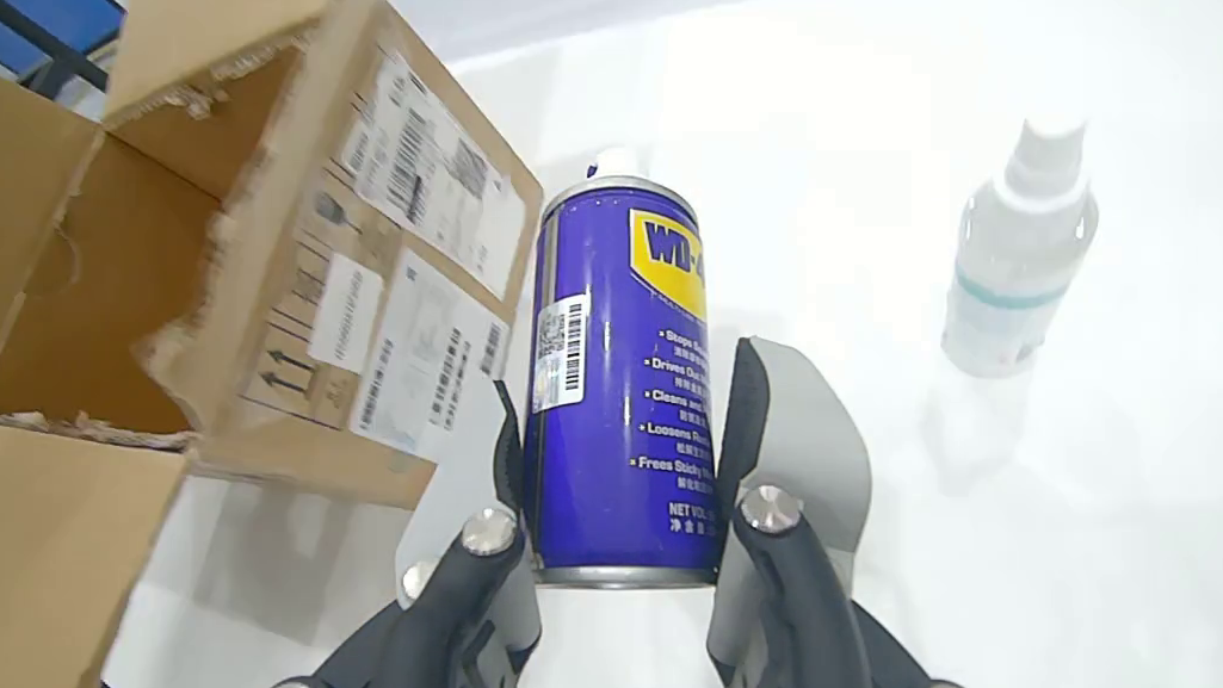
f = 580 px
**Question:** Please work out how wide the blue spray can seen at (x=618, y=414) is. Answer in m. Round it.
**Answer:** 0.04 m.

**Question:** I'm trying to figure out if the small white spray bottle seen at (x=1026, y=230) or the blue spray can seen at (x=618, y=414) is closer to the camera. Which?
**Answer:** The blue spray can.

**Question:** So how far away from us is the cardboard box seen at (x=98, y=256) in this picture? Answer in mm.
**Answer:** 411 mm.

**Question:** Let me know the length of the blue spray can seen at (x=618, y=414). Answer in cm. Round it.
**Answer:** 8 cm.

